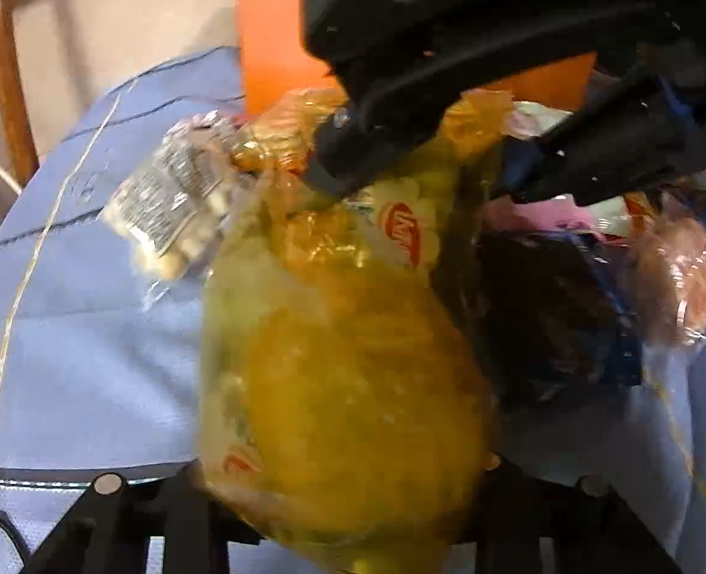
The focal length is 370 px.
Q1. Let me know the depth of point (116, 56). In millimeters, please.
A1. 366 millimeters

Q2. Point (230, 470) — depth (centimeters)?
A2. 7 centimeters

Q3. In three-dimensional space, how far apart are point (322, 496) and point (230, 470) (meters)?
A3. 0.02 meters

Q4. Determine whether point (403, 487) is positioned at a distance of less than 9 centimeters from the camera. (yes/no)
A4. Yes

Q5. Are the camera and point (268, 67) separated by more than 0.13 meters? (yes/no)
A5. Yes

